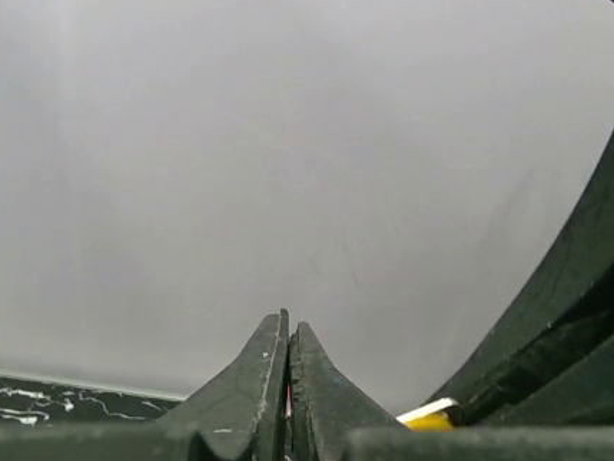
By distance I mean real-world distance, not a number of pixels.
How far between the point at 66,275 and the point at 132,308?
0.094 m

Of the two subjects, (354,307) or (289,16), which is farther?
(354,307)

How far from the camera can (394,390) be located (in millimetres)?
729

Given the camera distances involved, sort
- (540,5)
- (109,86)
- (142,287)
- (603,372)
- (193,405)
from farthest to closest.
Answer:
(142,287) > (109,86) > (540,5) > (603,372) > (193,405)

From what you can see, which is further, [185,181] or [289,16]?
[185,181]

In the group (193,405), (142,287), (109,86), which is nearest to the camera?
(193,405)

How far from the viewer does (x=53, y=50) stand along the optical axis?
60.7cm

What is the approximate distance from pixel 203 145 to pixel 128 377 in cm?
35.1

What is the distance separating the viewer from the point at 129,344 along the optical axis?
2.433 feet

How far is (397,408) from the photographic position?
0.739 m

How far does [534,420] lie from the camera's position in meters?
0.134

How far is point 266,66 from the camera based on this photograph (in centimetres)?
59.3

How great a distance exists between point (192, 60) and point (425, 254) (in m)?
0.335

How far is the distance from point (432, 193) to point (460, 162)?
0.044m

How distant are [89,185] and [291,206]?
24.1 cm

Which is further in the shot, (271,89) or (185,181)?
(185,181)

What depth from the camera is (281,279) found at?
0.685 m

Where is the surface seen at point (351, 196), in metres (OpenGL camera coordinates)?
(0.050, 0.037, -0.638)

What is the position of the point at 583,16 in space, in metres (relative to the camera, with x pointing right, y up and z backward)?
(0.264, 0.204, -0.550)

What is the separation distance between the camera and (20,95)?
24.75 inches

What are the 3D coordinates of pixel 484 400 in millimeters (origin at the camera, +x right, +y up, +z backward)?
(47, -45, -147)

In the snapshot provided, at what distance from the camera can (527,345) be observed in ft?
0.470

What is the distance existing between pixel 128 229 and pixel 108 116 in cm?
13.6
